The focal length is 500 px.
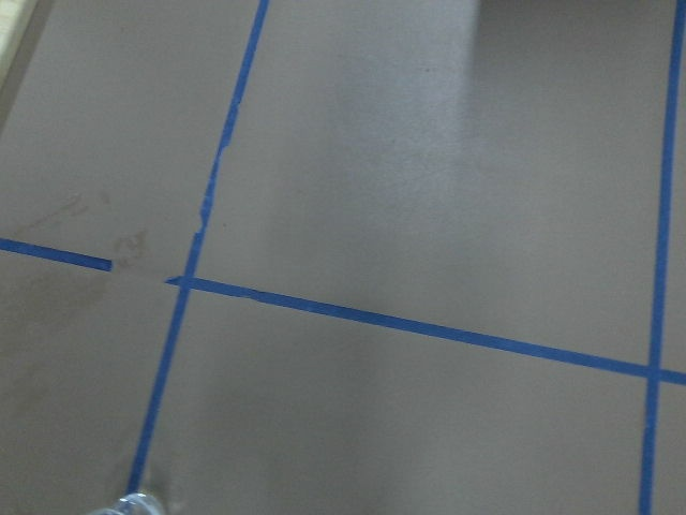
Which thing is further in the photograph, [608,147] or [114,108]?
[114,108]

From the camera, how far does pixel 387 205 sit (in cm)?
44.7

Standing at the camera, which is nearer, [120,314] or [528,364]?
[528,364]

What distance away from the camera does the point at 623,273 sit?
421 millimetres

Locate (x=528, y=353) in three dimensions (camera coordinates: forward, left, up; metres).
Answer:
(0.412, -0.153, -0.081)

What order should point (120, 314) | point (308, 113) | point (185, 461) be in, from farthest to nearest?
point (308, 113), point (120, 314), point (185, 461)

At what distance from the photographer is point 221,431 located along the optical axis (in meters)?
0.413

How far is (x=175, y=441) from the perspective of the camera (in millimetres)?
413

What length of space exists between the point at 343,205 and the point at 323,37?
17.5 centimetres

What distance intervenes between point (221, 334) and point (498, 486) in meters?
0.259

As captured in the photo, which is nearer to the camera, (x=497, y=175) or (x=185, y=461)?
(x=185, y=461)

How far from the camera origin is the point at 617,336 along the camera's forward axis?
0.410m

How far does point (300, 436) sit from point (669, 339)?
1.031ft

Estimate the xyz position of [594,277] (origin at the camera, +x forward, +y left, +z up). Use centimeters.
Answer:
(42.2, -21.3, -1.8)

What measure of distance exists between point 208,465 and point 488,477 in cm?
22.6

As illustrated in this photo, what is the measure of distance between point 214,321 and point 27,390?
173 millimetres

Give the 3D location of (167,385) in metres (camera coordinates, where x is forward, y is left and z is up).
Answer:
(0.423, 0.151, -0.111)

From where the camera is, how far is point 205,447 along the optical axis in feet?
1.347

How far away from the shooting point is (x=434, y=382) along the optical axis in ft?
1.349

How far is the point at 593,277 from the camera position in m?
0.422

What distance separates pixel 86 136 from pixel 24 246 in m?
0.118

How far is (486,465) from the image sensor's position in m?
0.395

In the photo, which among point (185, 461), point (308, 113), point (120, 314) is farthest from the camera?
point (308, 113)
